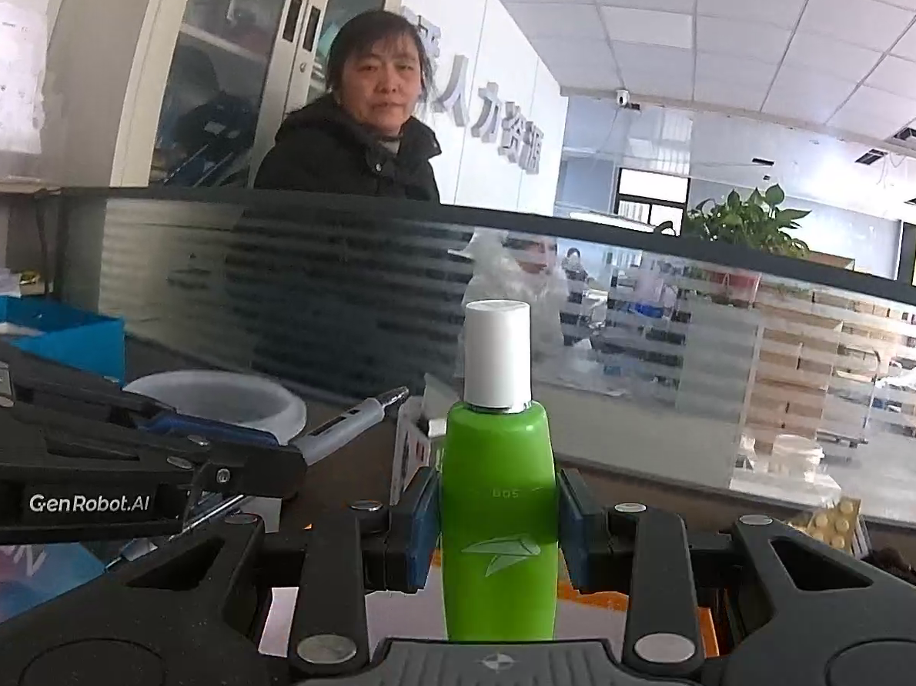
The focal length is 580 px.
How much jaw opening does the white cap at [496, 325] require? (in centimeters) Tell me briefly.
The breadth of the white cap at [496, 325] is about 1.5 cm.
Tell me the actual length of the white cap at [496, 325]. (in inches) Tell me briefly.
The true length of the white cap at [496, 325], not its pixel size, is 1.0 in.
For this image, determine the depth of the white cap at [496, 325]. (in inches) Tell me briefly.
Looking through the camera, the white cap at [496, 325] is about 5.1 in away.
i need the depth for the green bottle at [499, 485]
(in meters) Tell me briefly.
The distance from the camera to the green bottle at [499, 485] is 0.124 m.
